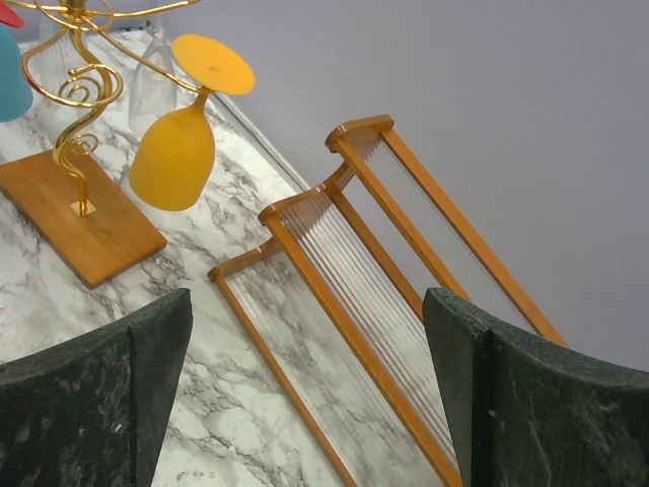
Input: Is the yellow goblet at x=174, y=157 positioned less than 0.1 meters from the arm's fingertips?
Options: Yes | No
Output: No
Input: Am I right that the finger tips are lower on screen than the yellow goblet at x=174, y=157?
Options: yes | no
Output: yes
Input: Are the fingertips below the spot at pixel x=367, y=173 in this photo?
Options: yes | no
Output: yes
